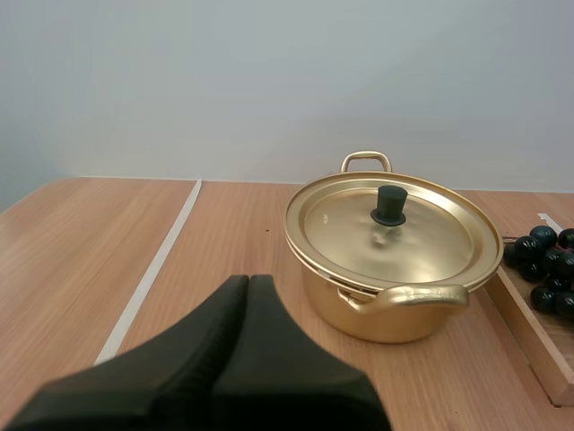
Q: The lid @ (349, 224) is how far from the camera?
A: 0.280 meters or so.
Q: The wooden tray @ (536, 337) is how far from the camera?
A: 0.252 meters or so.
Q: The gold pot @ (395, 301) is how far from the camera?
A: 0.195 meters or so.
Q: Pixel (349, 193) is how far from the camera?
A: 0.333 meters or so.
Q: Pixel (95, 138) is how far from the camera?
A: 0.481 meters or so.
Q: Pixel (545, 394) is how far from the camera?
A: 0.239 meters or so.
